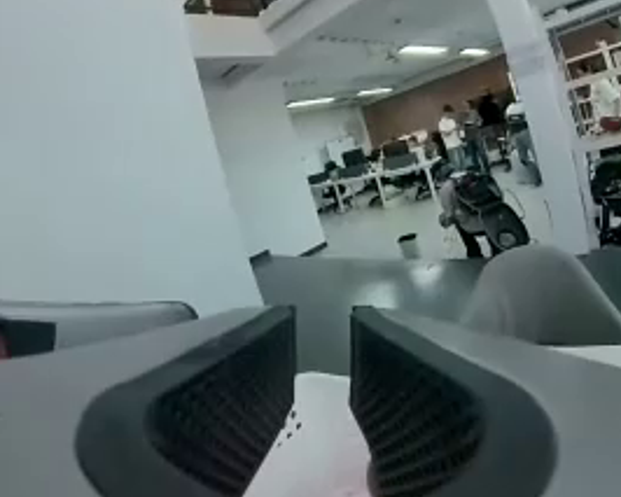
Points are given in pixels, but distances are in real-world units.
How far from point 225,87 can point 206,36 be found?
1559mm

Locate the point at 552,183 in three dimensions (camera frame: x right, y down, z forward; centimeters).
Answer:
(160.9, -34.8, 205.2)

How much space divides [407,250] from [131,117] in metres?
3.20

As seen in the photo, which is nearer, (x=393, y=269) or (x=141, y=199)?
(x=141, y=199)

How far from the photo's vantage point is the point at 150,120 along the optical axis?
1.20 metres

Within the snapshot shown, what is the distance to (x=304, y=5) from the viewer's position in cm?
281.2

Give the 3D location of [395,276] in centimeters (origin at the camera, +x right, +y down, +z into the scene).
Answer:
(72.9, 25.7, 308.8)

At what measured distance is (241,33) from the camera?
10.120 feet

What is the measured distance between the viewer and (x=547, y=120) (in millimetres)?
1884

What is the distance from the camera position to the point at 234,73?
13.425 feet

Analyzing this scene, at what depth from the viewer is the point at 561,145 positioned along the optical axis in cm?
190.0

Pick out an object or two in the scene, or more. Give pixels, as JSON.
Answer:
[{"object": "basket wall", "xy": [285, 465]}]

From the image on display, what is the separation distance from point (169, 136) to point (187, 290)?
583 millimetres

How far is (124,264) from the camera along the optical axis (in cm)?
111.8

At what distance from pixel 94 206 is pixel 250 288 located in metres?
0.72

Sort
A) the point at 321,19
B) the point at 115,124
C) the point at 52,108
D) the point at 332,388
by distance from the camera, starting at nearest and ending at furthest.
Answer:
the point at 332,388
the point at 52,108
the point at 115,124
the point at 321,19

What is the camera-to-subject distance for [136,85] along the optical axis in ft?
3.76

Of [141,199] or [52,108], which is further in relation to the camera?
[141,199]
